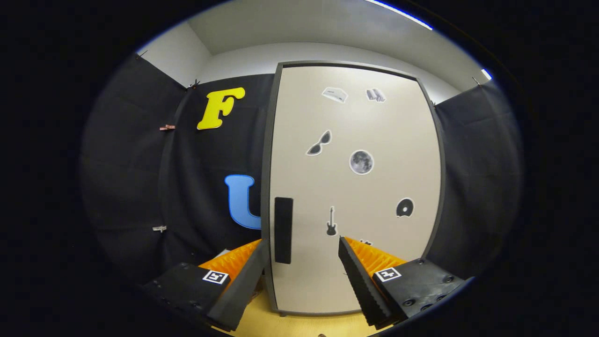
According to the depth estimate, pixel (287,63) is 25.9cm from the camera.
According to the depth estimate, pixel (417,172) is 23.0cm from the camera.
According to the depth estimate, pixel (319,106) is 25.6cm from the camera.
